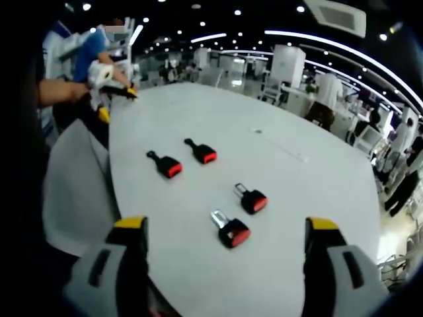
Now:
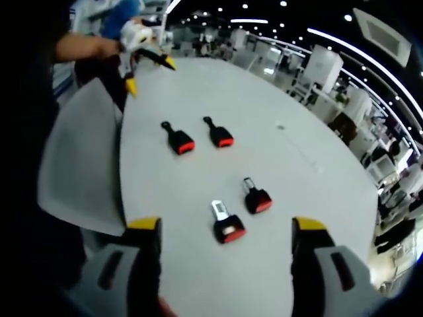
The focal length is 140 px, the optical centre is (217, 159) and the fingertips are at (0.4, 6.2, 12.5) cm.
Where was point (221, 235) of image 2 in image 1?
[228, 240]
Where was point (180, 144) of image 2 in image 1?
[168, 168]
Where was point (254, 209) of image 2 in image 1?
[251, 209]
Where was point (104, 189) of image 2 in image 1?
[105, 221]
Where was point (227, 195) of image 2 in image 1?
[223, 203]
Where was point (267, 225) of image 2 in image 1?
[268, 221]
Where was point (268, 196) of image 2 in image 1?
[262, 195]
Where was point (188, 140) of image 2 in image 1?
[174, 163]
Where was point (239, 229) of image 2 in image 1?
[243, 231]
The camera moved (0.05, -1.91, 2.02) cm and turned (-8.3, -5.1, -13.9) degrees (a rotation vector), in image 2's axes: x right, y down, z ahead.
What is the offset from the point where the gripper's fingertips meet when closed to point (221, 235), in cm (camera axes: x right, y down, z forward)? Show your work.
Same point in image 1: (228, 240)
Lens distortion: too large to triangulate
Estimated depth ≈ 22.5 cm
Right of the camera ≈ 0.7 cm
Down from the camera ≈ 13.6 cm
From the fingertips = (right, down, depth) - fingertips = (0.7, 13.6, 22.5) - (0.4, 6.2, 12.5) = (0.3, 7.4, 10.0) cm
Between the fingers? no
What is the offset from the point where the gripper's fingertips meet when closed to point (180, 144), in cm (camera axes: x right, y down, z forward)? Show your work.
Same point in image 1: (168, 168)
Lens distortion: small
Corrected for the turn = (168, 168) rotated by (8.3, 5.1, 13.9) degrees = (183, 138)
Disparity in y = 138 - 144 = -6 px, too small to triangulate
Estimated depth ≈ 33.3 cm
Right of the camera ≈ -9.2 cm
Down from the camera ≈ -3.8 cm
From the fingertips = (right, down, depth) - fingertips = (-9.2, -3.8, 33.3) - (0.4, 6.2, 12.5) = (-9.6, -10.0, 20.8) cm
Between the fingers? no
